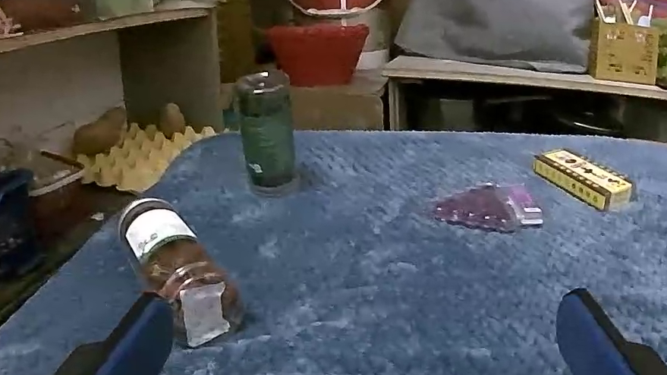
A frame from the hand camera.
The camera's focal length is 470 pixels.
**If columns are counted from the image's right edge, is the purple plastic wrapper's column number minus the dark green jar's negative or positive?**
negative

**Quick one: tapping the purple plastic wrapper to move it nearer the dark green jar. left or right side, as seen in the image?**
right

